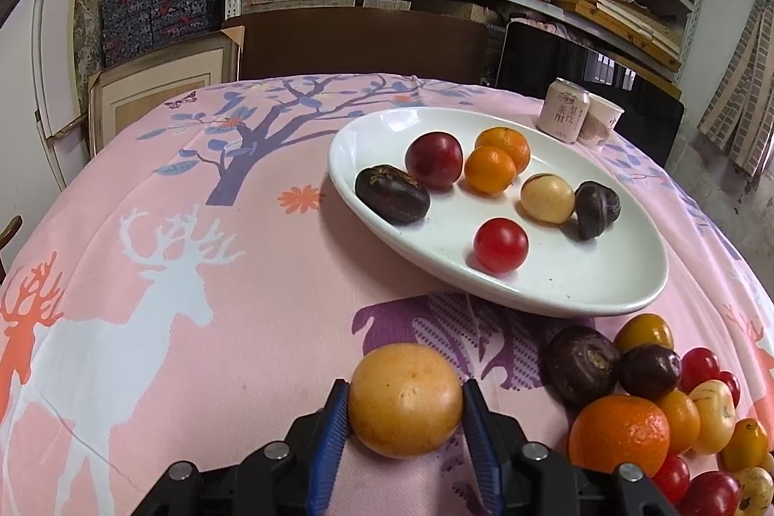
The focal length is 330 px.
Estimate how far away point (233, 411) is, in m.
0.117
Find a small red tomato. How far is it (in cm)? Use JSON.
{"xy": [500, 241], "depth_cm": 15.8}
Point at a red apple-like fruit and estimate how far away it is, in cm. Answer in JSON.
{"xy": [434, 156], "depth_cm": 19.8}
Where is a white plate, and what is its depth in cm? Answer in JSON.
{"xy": [616, 273], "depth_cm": 19.4}
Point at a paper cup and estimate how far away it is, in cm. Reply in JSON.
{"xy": [603, 113], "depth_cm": 36.3}
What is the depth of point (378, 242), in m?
0.190
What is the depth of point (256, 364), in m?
0.132
